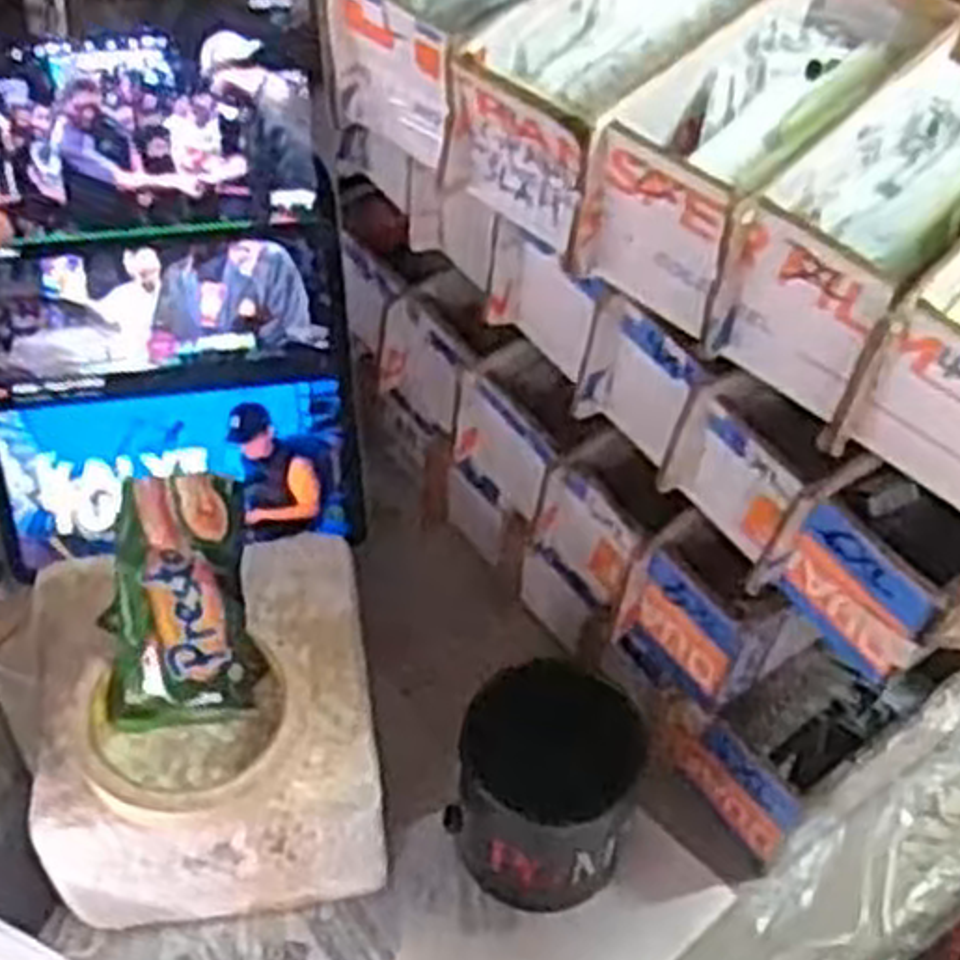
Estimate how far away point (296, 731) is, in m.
0.576
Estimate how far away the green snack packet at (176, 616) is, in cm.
57.2
